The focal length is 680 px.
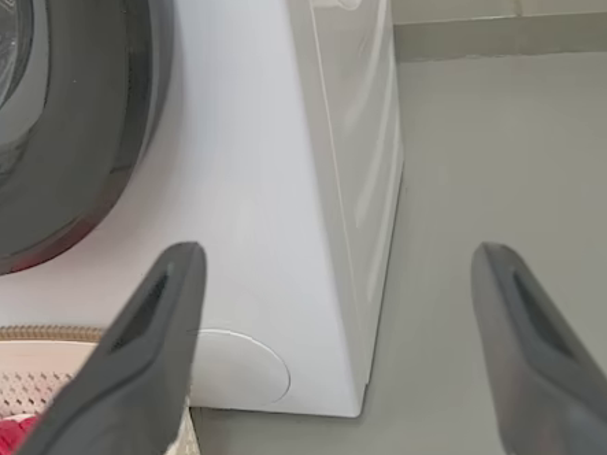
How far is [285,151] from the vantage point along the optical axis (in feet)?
1.447

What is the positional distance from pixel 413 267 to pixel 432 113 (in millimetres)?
377

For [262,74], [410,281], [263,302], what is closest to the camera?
[262,74]

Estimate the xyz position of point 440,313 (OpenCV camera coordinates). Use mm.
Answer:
(147, 93, 730)

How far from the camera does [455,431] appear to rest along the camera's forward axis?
61.2 cm

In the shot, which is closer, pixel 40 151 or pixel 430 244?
pixel 40 151

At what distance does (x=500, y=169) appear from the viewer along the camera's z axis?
0.930 m

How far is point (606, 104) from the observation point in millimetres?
1017

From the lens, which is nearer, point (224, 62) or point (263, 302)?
point (224, 62)

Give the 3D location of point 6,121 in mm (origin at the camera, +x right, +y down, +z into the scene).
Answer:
(-200, -71, 452)

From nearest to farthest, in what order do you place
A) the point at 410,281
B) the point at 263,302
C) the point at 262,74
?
1. the point at 262,74
2. the point at 263,302
3. the point at 410,281

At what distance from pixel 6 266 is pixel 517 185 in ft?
2.099

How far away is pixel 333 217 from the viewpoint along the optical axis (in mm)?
503

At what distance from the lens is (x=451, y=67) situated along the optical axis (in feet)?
3.953

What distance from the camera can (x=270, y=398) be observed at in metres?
0.615

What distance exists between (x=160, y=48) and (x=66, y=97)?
0.076 m

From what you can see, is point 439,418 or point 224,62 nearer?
point 224,62

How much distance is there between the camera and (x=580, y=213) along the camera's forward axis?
0.824 meters

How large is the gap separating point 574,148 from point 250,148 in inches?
25.57

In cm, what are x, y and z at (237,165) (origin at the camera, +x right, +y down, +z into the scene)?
(-4.5, -4.2, 45.7)

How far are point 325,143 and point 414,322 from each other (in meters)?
0.318

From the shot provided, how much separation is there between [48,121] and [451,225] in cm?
54.4

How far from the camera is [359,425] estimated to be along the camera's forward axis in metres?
0.633
